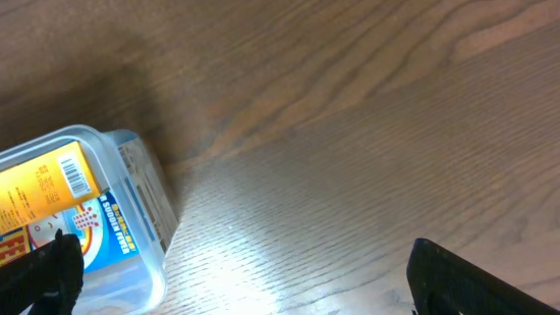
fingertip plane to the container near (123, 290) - 4.5 inches
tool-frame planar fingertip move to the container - 3.8 inches to the left, 5.6 inches down
